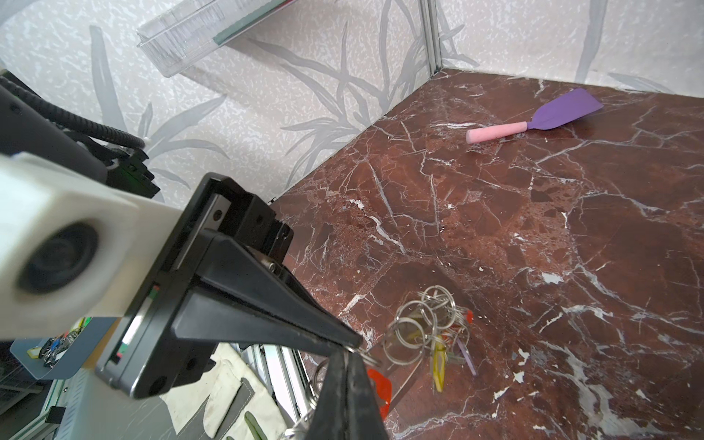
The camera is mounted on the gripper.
Is the point at (386, 116) more distant from the camera than 50 centimetres? (yes/no)
Yes.
Calculate the distance from the point at (261, 47) to the point at (606, 368).
About 77.2 centimetres, straight-line.
What's the distance to the point at (261, 47) from the camera position?
Estimated at 58.4 centimetres.
Can you tell me which is farther away, the point at (272, 337) or the point at (149, 100)?
The more distant is the point at (149, 100).
depth of the point at (182, 329)
I'd estimate 10.6 centimetres.
Work out how far the point at (606, 368) is from the camera's viewpoint.
That's 24.9 centimetres.
Give me the range from the camera to the point at (230, 336).
It's about 10.7 centimetres away.
